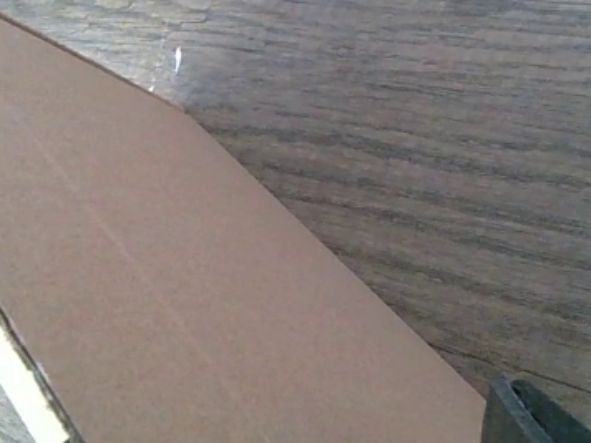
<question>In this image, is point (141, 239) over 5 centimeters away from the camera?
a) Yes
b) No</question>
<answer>a)</answer>
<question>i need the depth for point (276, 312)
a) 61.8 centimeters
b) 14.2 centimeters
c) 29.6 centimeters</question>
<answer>b)</answer>
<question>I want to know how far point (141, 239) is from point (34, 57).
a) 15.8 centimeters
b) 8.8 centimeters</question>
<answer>b)</answer>
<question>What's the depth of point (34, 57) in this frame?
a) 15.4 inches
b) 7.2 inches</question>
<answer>b)</answer>
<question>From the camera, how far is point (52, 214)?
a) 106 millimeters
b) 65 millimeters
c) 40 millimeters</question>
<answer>a)</answer>
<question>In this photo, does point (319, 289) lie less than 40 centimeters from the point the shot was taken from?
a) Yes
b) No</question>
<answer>a)</answer>
